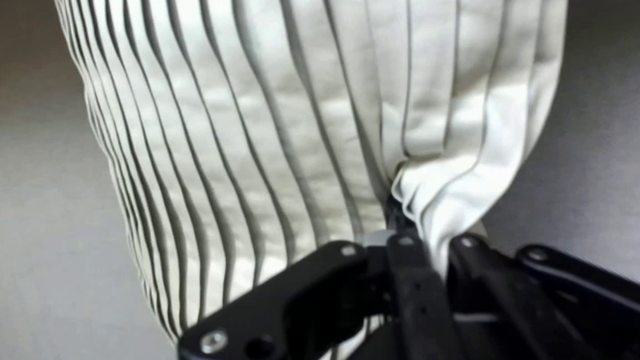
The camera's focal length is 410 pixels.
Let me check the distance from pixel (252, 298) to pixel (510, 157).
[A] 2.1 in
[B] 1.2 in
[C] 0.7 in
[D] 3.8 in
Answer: [D] 3.8 in
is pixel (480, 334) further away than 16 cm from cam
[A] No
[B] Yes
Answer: [A] No
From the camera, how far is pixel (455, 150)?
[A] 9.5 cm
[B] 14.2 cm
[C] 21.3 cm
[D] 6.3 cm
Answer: [B] 14.2 cm
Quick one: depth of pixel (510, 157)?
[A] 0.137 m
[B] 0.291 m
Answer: [A] 0.137 m
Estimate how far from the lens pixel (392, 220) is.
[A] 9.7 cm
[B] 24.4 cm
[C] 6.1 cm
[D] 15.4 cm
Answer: [D] 15.4 cm
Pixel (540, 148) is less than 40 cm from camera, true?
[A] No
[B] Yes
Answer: [B] Yes
